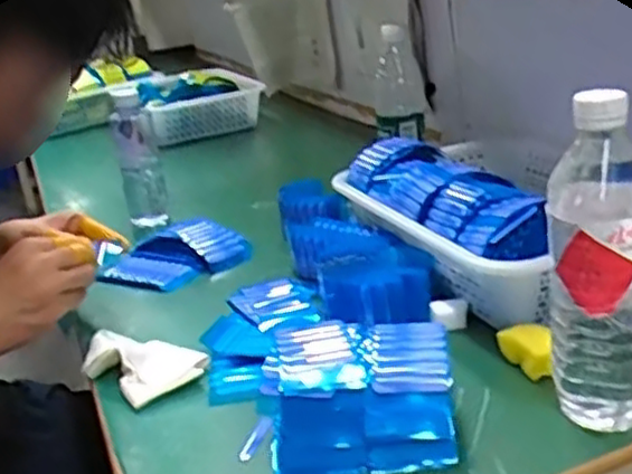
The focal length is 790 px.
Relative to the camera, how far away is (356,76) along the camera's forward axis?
1.532 m

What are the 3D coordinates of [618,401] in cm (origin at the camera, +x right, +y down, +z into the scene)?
(21.1, 11.5, 54.7)

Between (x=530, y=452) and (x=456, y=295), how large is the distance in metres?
0.208

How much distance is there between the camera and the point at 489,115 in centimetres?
116.6

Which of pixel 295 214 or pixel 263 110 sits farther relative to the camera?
pixel 263 110

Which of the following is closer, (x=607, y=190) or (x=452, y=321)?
(x=607, y=190)

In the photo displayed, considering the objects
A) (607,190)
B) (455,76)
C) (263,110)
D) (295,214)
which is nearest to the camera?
(607,190)

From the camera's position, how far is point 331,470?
537 mm

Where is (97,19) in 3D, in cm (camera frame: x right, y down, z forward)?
(-17.9, -17.9, 65.1)

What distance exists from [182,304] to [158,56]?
6.613 ft

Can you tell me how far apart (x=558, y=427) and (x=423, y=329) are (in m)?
0.118

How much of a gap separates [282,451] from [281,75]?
51.58 inches

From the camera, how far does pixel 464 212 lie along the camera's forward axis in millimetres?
729

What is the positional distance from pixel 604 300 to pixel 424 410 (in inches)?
5.47

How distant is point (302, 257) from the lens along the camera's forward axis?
0.859 metres

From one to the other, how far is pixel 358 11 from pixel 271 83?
366 millimetres

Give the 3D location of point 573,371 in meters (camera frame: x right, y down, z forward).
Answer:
(0.182, 0.095, 0.554)

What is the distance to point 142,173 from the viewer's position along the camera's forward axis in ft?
3.599

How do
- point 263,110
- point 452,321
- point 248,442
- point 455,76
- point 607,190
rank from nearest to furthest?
point 607,190
point 248,442
point 452,321
point 455,76
point 263,110

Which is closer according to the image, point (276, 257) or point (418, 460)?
point (418, 460)

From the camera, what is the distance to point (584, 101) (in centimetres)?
49.3

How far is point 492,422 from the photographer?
0.570 m

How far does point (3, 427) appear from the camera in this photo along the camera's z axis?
2.736ft
